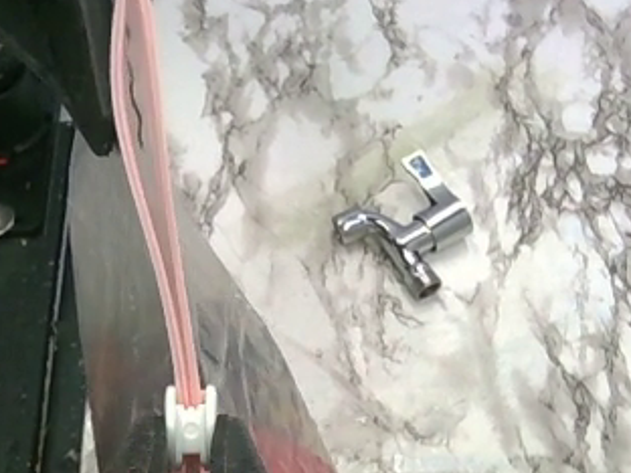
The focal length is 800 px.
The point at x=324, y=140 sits 24 in from the camera.
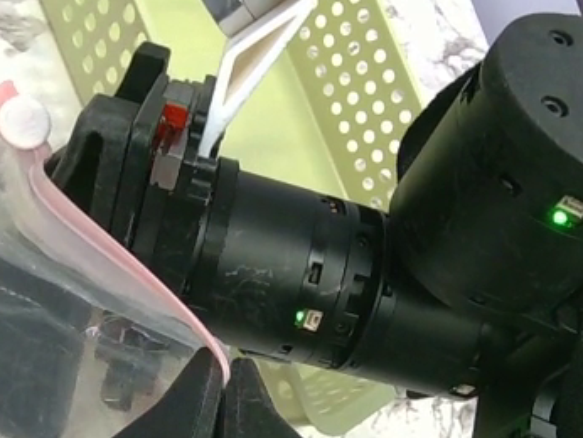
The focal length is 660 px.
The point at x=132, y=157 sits 6 in from the camera.
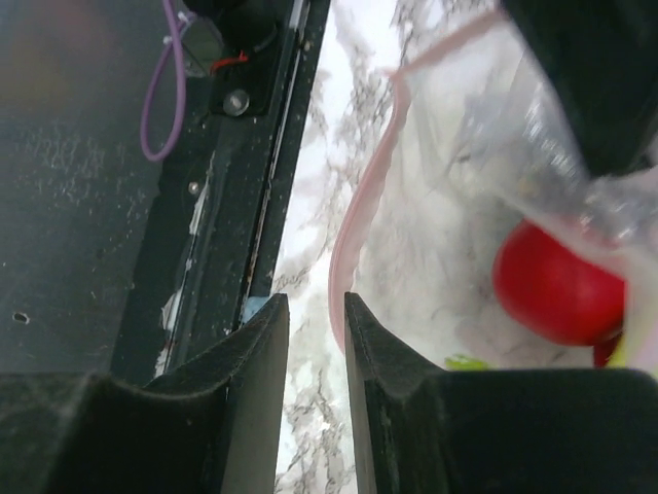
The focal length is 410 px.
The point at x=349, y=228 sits 14 in from the camera.
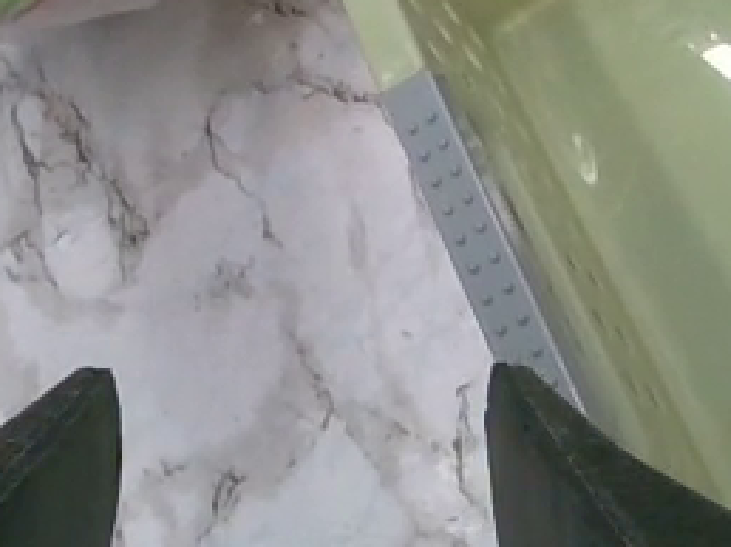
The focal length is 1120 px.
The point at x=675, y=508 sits 4 in from the camera.
